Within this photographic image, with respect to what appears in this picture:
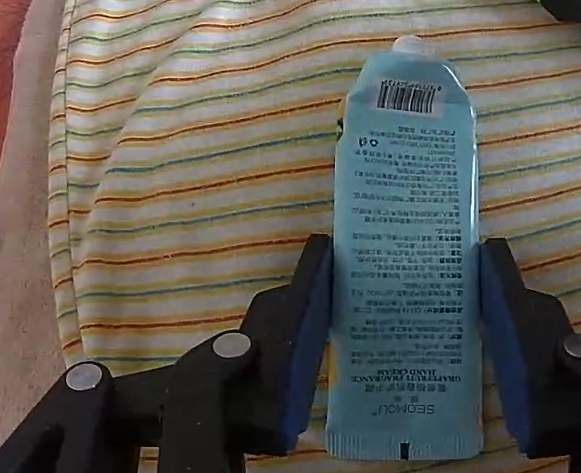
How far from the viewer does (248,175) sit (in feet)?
0.452

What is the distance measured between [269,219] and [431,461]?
75mm

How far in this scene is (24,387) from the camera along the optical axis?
0.443ft

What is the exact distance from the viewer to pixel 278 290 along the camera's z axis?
102mm

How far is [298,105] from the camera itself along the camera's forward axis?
0.140 metres

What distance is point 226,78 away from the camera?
0.484 feet

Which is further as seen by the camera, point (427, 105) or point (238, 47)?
point (238, 47)

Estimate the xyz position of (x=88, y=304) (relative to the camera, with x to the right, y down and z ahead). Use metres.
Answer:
(-0.058, 0.022, 0.135)

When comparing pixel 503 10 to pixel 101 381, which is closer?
pixel 101 381

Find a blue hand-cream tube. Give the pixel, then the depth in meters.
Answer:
(405,229), 0.114 meters

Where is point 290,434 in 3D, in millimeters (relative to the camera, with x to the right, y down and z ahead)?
(-1, 31, 74)

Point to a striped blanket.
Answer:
(207, 67)

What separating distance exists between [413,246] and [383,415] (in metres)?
0.041

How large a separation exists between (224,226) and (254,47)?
5.7cm

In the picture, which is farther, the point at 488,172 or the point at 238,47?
the point at 238,47

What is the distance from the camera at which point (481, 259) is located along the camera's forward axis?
0.108 meters

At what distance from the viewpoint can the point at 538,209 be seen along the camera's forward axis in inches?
4.77

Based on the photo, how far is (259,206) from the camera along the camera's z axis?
13.5cm

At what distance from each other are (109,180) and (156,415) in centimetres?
8.7
